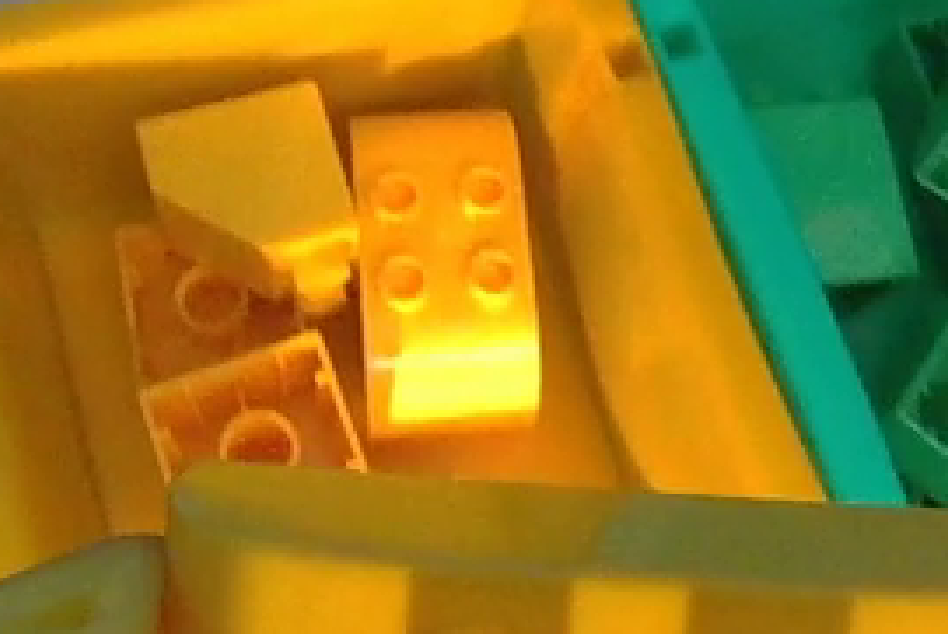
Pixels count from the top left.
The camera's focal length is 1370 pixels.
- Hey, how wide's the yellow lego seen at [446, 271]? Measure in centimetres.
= 3.0
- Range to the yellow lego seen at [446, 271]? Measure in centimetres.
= 24.5
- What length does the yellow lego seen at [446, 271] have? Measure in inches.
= 2.3
